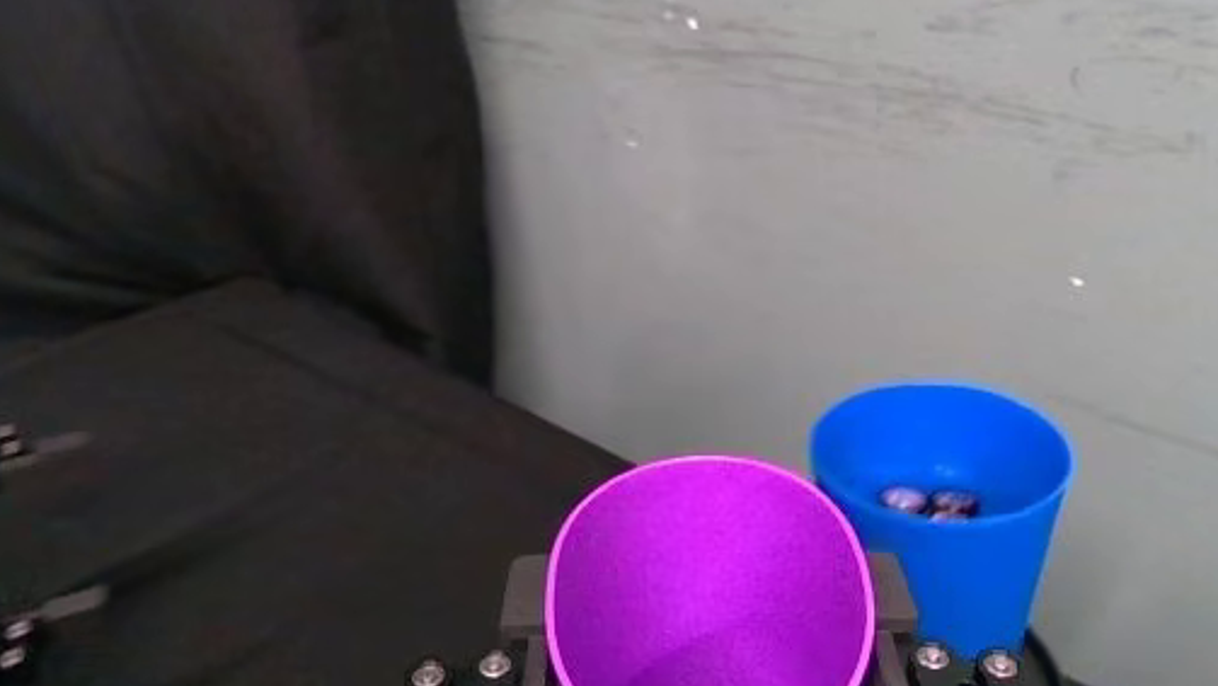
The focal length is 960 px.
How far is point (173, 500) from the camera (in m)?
0.55
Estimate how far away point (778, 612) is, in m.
0.17
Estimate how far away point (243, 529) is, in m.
0.52
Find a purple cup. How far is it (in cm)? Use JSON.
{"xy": [710, 590], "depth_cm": 17.4}
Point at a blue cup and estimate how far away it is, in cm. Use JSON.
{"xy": [931, 439], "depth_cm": 26.5}
